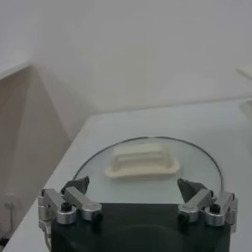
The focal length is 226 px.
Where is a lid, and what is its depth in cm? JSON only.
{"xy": [145, 161], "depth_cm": 39.3}
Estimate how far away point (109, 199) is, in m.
0.40
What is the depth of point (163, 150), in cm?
38.3
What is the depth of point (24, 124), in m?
0.83
